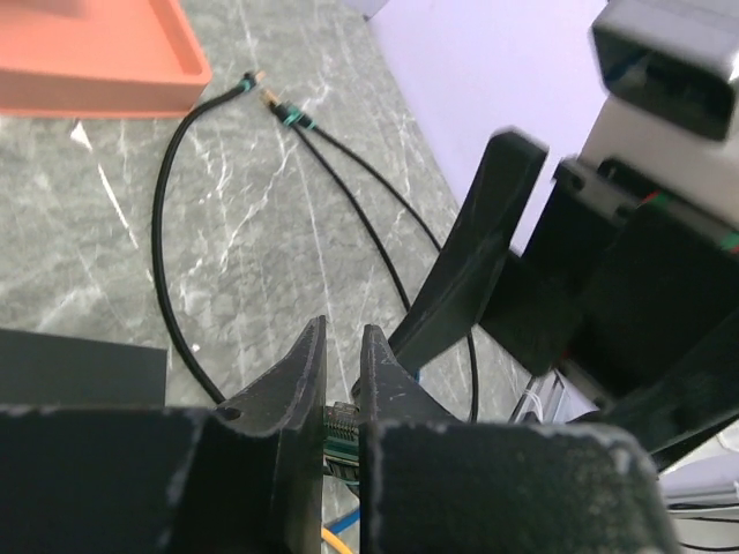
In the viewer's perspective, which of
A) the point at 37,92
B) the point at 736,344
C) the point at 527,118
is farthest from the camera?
the point at 527,118

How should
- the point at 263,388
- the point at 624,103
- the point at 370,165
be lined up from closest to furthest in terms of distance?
the point at 263,388 → the point at 624,103 → the point at 370,165

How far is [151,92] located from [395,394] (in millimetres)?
324

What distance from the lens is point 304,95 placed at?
54.1 centimetres

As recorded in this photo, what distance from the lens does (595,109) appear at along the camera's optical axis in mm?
697

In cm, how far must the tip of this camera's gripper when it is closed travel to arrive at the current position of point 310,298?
26.2

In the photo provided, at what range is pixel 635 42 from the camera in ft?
0.366

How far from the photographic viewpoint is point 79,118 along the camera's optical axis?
11.86 inches

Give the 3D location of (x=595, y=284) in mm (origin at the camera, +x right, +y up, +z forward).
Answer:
(80, -2, 158)

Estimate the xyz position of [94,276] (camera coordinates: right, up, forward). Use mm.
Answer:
(-164, 2, 269)

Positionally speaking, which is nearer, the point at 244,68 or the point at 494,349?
the point at 244,68

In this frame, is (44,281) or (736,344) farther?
(44,281)

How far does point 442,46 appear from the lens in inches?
31.18

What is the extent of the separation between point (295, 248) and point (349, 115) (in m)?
0.276

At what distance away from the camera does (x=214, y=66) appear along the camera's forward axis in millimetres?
433

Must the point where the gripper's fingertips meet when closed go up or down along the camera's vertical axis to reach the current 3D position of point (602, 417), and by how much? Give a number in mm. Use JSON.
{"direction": "down", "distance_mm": 26}

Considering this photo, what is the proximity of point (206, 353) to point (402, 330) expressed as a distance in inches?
7.03

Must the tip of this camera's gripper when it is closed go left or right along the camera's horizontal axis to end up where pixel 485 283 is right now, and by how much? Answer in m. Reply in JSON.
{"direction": "right", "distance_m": 0.055}

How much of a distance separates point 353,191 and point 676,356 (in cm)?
43.5

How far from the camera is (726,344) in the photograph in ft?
0.389

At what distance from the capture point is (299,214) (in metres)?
0.445

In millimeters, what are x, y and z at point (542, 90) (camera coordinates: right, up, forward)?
(283, 308, 728)

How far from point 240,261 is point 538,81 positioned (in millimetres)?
610

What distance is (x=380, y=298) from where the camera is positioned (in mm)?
493

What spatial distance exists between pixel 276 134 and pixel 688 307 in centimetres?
41.4

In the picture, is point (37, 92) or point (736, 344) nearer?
point (736, 344)

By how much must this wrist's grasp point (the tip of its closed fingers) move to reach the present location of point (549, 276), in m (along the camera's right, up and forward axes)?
(0.078, 0.019, 0.029)
